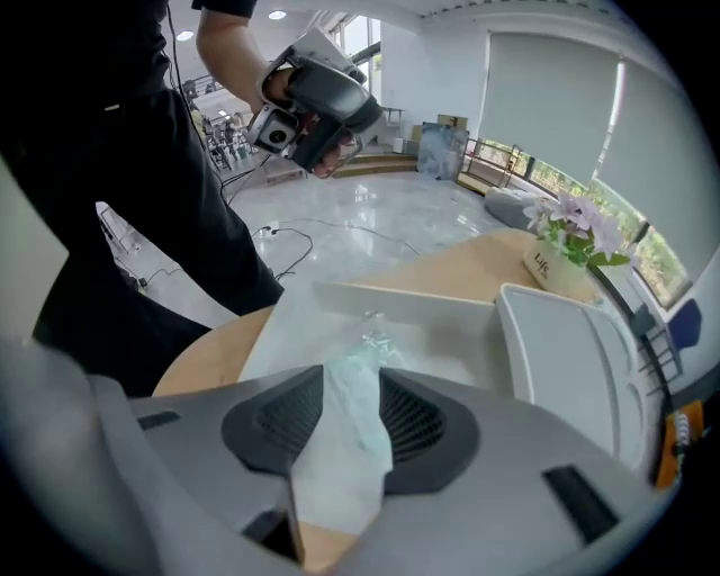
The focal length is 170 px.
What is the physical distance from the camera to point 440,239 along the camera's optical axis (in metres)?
1.149

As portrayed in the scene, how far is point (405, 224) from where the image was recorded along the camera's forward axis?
127.8cm

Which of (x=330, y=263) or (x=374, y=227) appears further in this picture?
(x=374, y=227)

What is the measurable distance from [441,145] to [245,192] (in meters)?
2.972

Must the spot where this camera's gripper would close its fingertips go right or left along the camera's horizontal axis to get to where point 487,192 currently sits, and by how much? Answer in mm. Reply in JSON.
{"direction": "right", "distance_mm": 1562}

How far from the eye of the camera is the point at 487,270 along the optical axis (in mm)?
289

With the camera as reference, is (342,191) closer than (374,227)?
No

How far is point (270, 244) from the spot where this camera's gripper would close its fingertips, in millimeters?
1261

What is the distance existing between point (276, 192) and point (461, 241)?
213.1cm

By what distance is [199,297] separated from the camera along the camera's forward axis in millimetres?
931

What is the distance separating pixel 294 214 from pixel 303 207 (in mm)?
144

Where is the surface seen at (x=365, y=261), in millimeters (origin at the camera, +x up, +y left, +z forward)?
(150, -70, 1005)

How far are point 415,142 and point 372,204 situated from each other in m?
2.214

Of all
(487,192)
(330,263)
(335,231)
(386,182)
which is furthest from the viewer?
(386,182)

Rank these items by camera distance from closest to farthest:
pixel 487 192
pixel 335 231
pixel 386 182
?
pixel 335 231, pixel 487 192, pixel 386 182

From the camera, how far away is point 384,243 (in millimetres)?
1115

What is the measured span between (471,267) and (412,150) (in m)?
3.415

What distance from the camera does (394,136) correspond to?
2.860 meters

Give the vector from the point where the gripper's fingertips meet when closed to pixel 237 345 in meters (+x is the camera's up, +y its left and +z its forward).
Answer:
(-0.037, 0.167, 0.114)

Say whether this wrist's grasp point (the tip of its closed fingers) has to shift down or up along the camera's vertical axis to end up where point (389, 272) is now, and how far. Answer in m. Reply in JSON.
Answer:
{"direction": "up", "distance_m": 0.078}

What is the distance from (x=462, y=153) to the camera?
193.9 cm

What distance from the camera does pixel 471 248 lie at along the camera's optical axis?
337 millimetres

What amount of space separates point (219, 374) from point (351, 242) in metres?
1.046

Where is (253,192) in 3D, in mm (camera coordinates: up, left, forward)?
(1317, 1398, 2008)

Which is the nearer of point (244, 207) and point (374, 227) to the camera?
point (374, 227)

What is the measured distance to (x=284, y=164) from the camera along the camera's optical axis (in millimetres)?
2185

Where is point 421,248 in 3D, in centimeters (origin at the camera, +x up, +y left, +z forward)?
(25.9, -45.6, 108.0)
